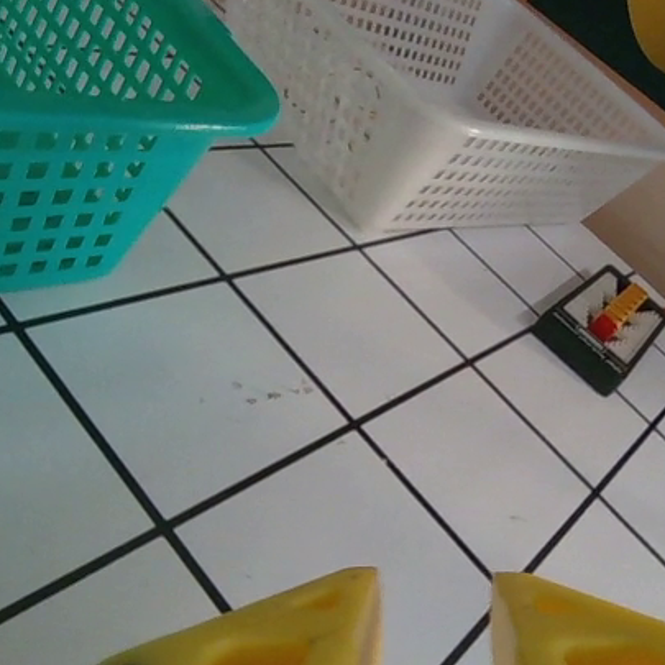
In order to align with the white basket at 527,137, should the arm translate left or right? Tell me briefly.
It's right for the white basket at 527,137.
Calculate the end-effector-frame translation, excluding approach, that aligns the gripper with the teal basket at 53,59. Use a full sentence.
Move the gripper 6.9 in to the left and 2.6 in up.
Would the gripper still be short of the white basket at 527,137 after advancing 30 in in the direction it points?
no
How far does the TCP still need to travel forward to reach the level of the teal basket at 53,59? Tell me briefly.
Roughly 10.3 in ahead of the tips.
